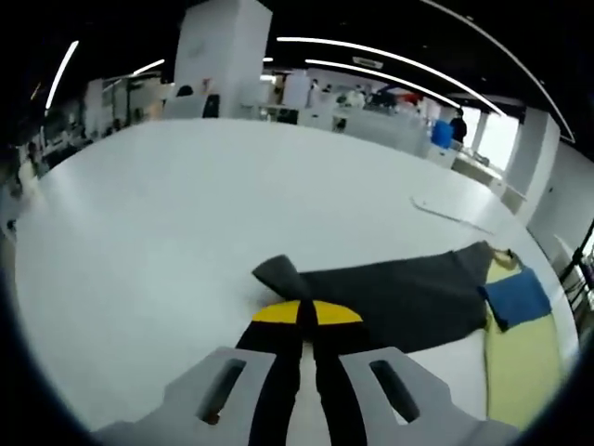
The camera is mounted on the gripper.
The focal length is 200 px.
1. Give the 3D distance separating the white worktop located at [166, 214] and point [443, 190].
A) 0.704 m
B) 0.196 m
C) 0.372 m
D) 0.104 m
A
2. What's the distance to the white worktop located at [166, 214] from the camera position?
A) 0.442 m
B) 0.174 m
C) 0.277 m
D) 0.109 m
C
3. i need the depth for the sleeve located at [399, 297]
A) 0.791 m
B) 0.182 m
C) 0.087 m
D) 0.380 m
B
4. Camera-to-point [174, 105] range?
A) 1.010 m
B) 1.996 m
A
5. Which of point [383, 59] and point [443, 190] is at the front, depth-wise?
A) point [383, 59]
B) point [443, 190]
B
